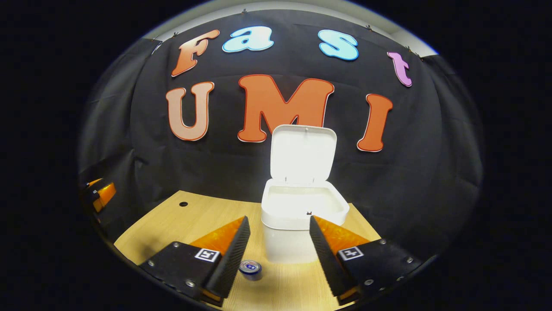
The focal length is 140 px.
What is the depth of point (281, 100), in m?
0.472
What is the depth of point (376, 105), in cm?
44.8
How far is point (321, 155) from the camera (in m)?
0.405
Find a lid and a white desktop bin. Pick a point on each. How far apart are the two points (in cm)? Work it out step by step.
Lid: pixel (303, 143), depth ≈ 39.4 cm
White desktop bin: pixel (299, 193), depth ≈ 43.0 cm
Offset across the image ≈ 17.9 cm
Depth offset = 43.0 − 39.4 = 3.6 cm
Total distance = √(offset across the image² + depth offset²) = √(17.9² + 3.6²) = 18.3 cm
